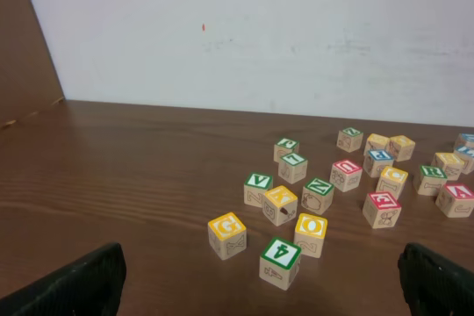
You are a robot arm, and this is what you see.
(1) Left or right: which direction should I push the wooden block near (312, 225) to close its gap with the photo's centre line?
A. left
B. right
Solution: A
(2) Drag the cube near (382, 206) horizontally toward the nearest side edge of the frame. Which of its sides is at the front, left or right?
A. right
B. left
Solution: A
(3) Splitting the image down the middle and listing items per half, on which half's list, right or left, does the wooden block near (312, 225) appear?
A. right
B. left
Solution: A
